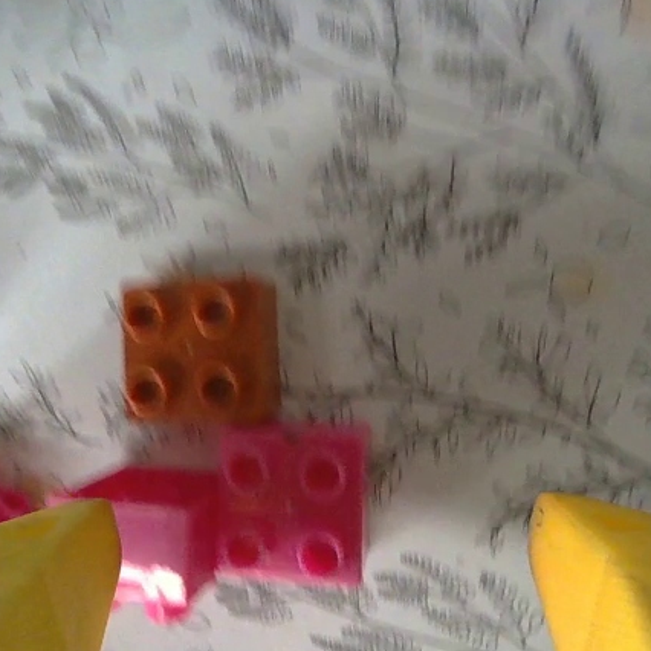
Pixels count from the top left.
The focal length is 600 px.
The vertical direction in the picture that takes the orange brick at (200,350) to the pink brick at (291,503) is down.
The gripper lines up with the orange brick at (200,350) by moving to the left.
